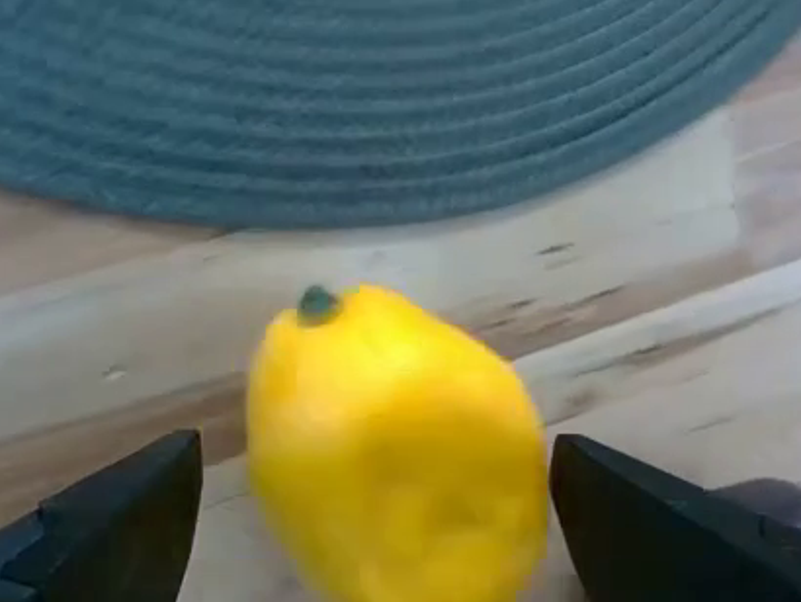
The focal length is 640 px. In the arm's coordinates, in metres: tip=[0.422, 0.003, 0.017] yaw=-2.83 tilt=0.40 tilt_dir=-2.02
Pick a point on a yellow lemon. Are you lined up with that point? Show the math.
Yellow lemon: at (399, 466)
Where the gripper would land: (391, 463)
Offset right in the image ≈ -0.001 m
Offset up in the image ≈ 0.000 m
Image right, in the arm's axes = (cos(yaw), sin(yaw)) = (cos(-2.83), sin(-2.83)) = (-0.952, -0.307)
Image up, in the arm's axes = (-sin(yaw), cos(yaw)) = (0.307, -0.952)
Move = offset right · image right + offset up · image up = -0.001 · (-0.952, -0.307) + 0.000 · (0.307, -0.952) = (0.001, 0.000) m
New position = tip + move = (0.422, 0.003) + (0.001, 0.000) = (0.423, 0.003) m
Length of the move = √(0.001² + 0.000²) = 0.001 m
Lined up (within 0.02 m)? 0.001 < 0.02, so yes
